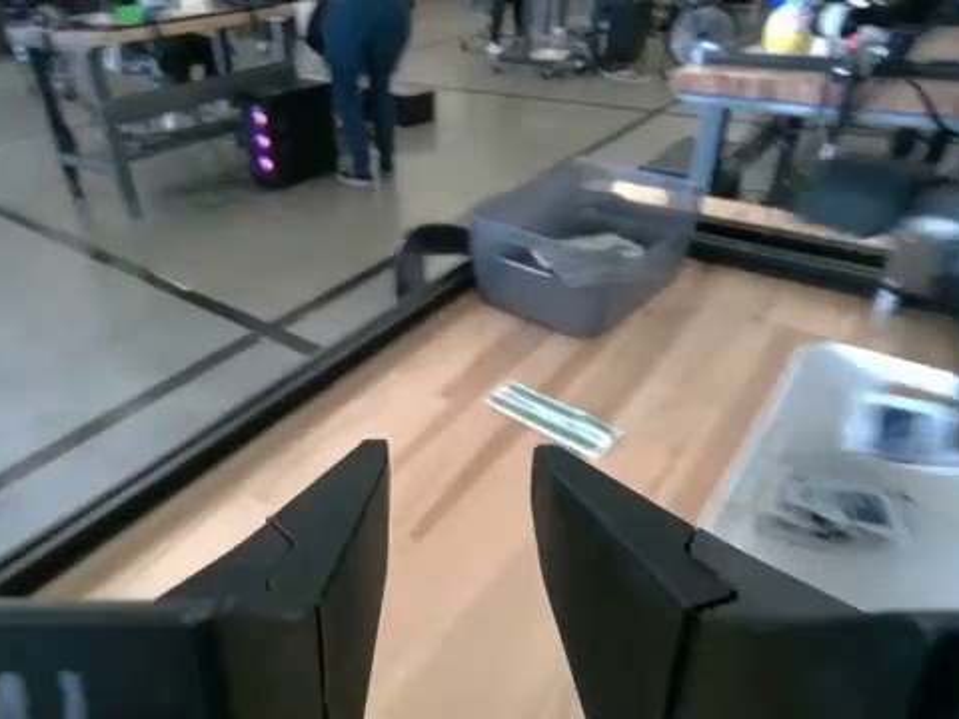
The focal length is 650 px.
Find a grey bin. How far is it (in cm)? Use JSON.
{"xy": [590, 198], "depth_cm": 66.1}
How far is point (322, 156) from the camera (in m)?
3.693
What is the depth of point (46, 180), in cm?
386.8
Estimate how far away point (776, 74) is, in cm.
140.6
